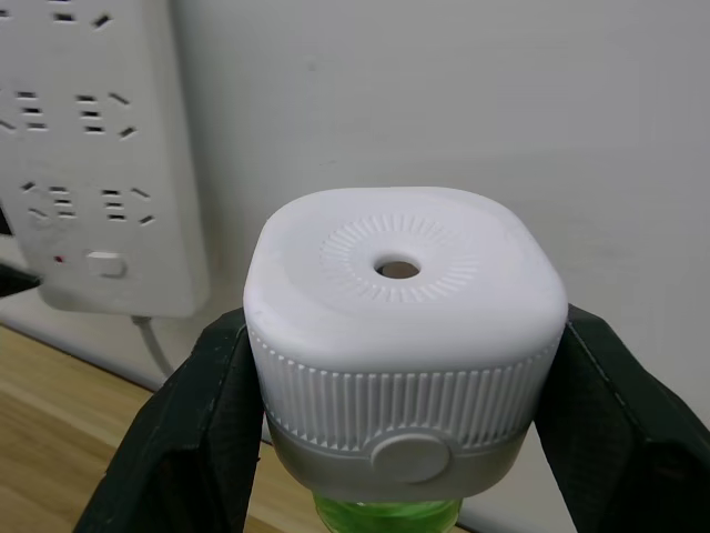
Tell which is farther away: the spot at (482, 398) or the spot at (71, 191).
spot at (71, 191)

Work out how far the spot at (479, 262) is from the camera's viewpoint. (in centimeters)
7.9

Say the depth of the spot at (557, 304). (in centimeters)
7.0

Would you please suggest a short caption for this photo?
Gripper holding a white ribbed device

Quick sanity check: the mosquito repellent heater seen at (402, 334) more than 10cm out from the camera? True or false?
False

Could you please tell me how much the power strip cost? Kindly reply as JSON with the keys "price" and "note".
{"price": null, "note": "The photo doesn't show what the power strip cost, so I can't tell."}

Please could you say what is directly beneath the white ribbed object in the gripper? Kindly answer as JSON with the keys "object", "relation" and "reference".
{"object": "green translucent item", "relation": "under", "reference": "white ribbed object"}

